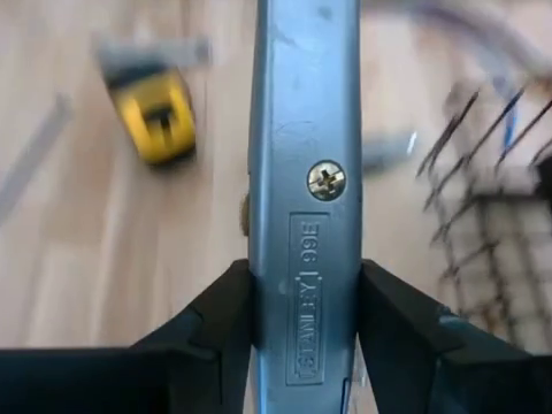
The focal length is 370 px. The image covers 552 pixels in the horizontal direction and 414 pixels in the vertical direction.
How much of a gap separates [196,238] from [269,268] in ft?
0.745

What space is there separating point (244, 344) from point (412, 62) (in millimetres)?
410

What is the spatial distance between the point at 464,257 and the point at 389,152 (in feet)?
0.367

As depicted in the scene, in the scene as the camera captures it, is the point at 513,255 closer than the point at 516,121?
Yes

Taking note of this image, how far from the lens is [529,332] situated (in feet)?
0.982

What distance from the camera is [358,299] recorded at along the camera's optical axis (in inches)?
3.72

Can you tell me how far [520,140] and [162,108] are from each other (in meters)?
0.346

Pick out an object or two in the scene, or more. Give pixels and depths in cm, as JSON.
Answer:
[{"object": "worktop", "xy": [36, 286], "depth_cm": 27.9}, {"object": "utility knife", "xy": [306, 197], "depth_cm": 9.0}]

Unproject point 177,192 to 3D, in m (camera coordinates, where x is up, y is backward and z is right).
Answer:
(0.013, -0.322, -0.086)

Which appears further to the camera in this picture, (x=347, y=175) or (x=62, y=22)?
(x=62, y=22)

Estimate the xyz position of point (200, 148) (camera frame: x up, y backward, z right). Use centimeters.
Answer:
(5.4, -34.2, -7.0)

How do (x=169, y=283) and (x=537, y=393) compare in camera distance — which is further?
(x=169, y=283)

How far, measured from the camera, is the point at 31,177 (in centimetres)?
31.4

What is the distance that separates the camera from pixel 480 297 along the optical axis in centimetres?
30.9

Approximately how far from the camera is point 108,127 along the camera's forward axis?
1.121 feet

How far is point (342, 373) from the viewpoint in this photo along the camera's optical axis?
91mm

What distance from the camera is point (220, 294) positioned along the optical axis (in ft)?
0.255

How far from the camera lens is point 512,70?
16.36 inches
